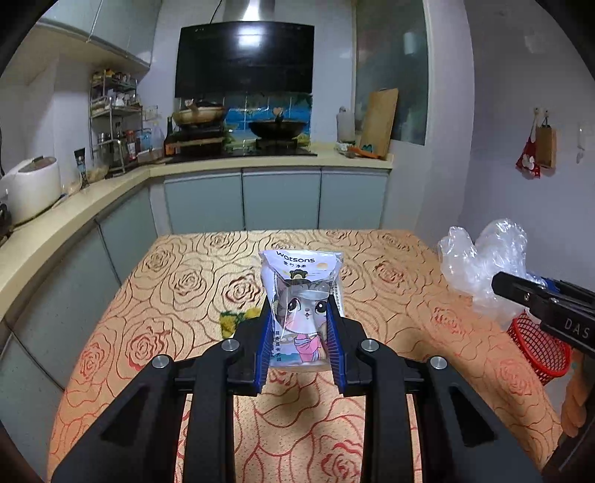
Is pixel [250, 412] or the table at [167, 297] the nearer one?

Pixel [250, 412].

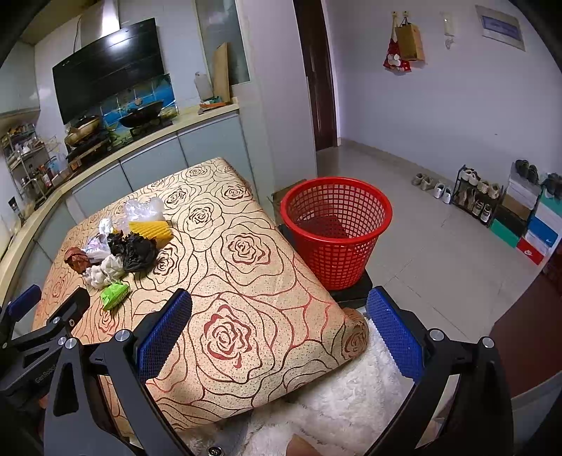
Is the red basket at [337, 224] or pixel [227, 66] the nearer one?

The red basket at [337, 224].

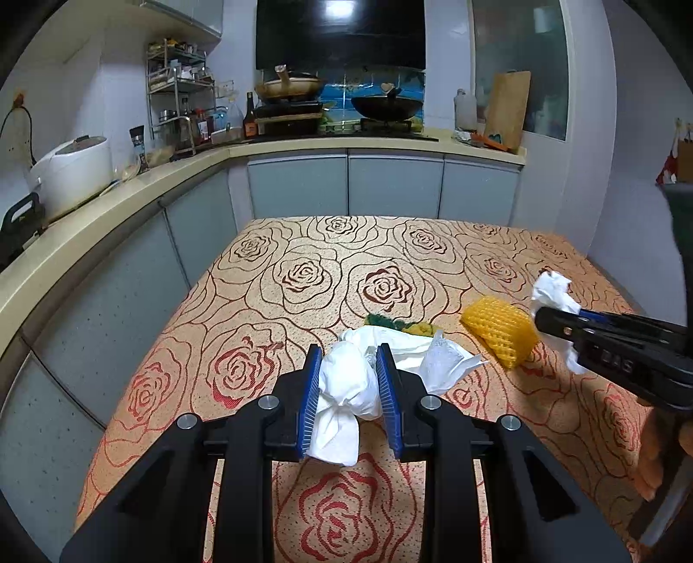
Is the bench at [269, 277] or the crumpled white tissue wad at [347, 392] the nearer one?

The crumpled white tissue wad.

